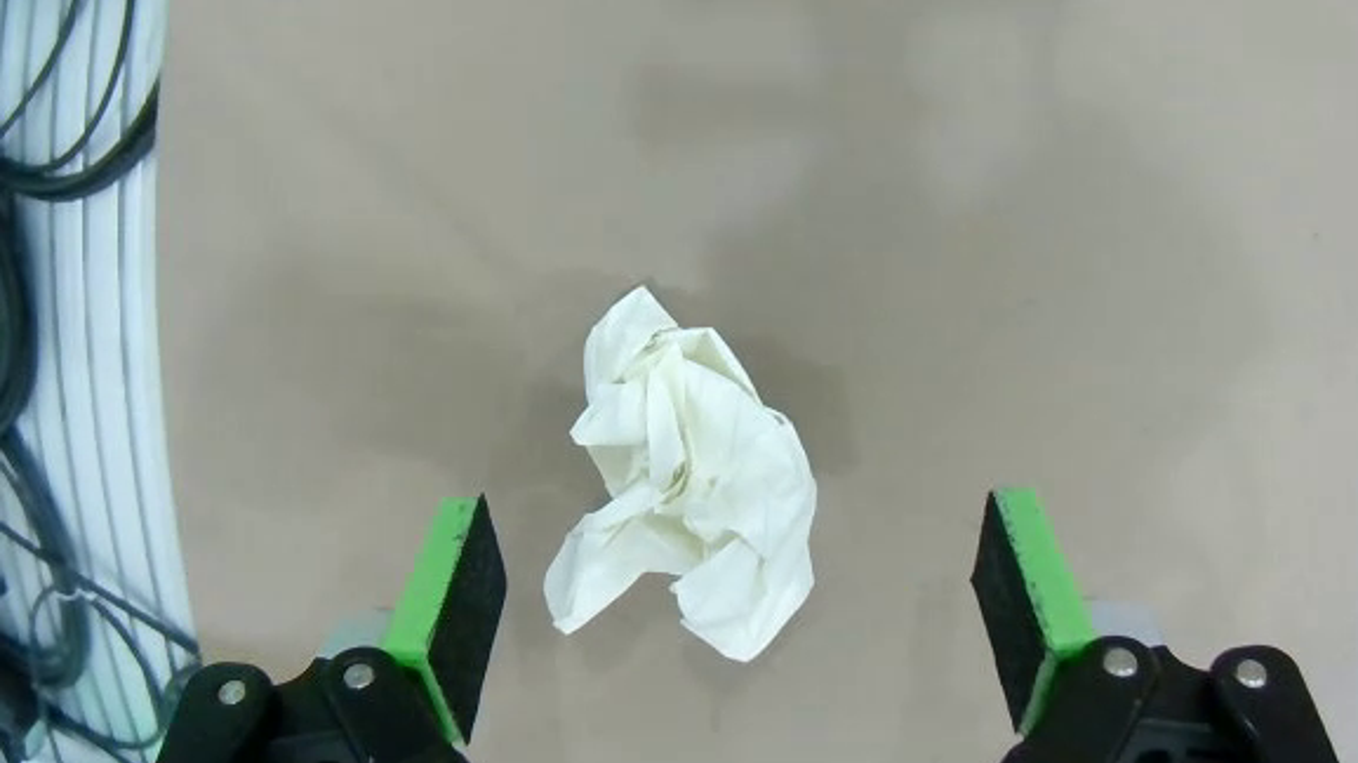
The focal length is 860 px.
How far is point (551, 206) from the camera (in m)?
0.17
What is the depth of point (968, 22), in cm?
15.9
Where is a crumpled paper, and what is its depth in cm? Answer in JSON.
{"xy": [688, 488], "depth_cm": 14.3}
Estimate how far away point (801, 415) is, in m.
0.17
